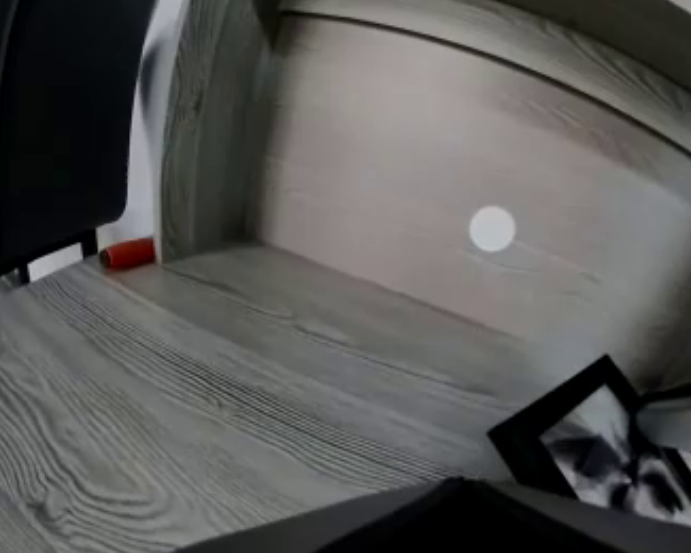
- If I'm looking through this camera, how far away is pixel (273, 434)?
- About 18.6 centimetres.
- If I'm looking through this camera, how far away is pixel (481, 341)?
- About 31.7 centimetres.
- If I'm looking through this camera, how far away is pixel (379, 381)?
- About 24.1 centimetres.
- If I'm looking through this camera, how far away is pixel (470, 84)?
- About 28.6 centimetres.
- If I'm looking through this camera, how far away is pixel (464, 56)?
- About 28.1 centimetres.
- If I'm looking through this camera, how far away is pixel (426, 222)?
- About 35.0 centimetres.
